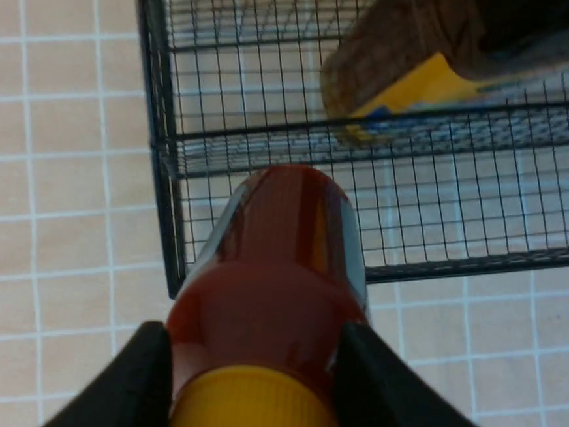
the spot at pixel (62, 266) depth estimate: 14.8 inches
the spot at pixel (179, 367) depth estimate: 4.3 inches
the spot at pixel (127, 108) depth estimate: 15.4 inches
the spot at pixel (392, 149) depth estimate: 16.1 inches
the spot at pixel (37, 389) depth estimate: 14.6 inches
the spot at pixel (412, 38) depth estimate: 9.6 inches
